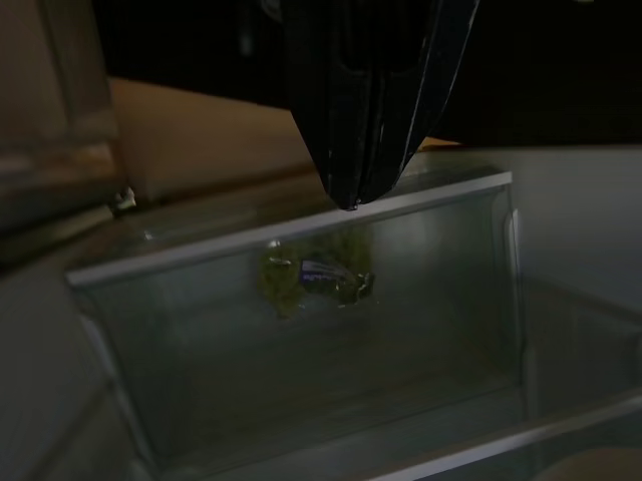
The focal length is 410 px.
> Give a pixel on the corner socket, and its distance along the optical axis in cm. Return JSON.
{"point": null, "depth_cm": null}
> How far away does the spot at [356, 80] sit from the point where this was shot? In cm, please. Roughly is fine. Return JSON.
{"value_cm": 7}
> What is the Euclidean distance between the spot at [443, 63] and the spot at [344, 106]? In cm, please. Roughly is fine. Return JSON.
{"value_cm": 2}
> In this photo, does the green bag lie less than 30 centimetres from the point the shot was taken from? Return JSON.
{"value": false}
